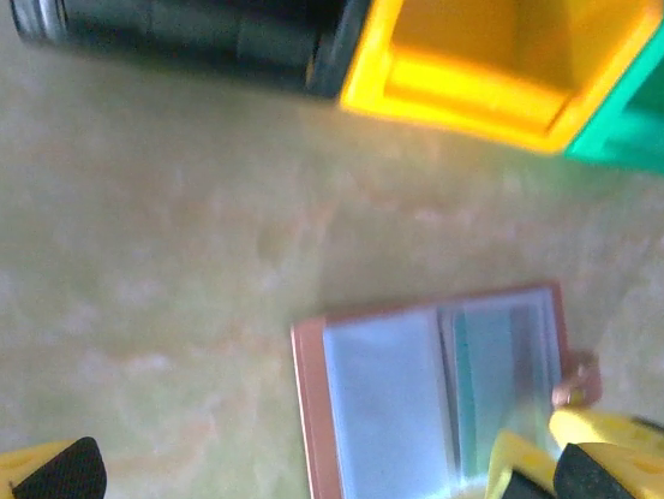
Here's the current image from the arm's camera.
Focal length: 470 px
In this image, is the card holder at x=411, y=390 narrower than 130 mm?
yes
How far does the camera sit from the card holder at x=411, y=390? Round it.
9 in
